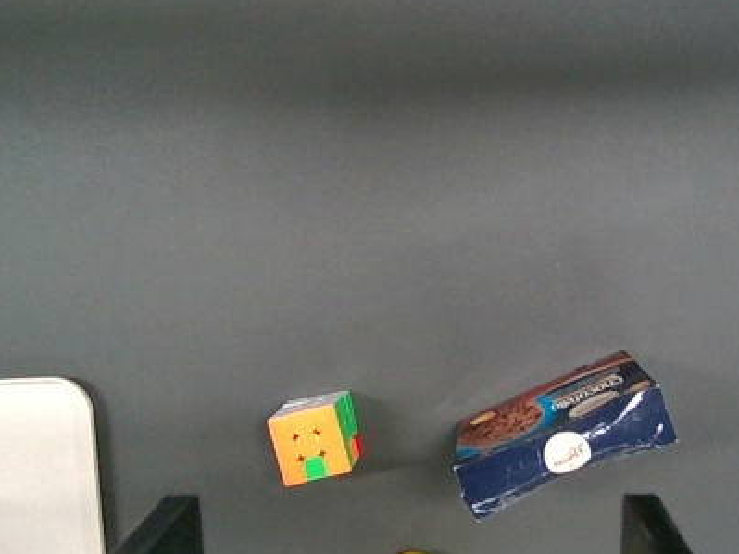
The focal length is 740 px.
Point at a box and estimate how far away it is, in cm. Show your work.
Position in the image: (602, 410)
Edge pixels: (456, 472), (661, 391)
Apparent size = sqrt((661 - 456)^2 + (472 - 391)^2) = 220 px
Actual size ≈ 15.5 cm
Depth = focal length * actual size / apparent size = 740 * 15.5 / 220 = 52.1 cm
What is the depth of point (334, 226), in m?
0.620
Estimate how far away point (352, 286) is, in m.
0.622
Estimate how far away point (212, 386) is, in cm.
63.1
